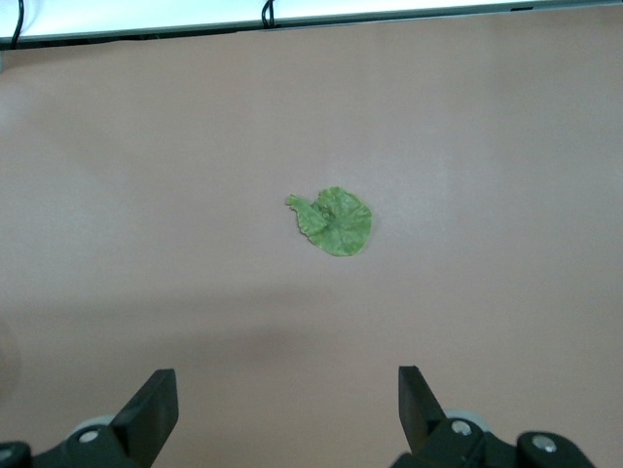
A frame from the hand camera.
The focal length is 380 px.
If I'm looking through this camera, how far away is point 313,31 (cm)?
63.3cm
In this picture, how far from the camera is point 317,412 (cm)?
61.6cm
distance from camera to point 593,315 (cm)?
60.9cm
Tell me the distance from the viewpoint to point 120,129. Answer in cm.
63.7cm
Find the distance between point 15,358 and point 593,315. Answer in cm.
96.5cm
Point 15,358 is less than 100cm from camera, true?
Yep
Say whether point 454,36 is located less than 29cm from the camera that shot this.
Nope
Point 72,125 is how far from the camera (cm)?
63.9cm
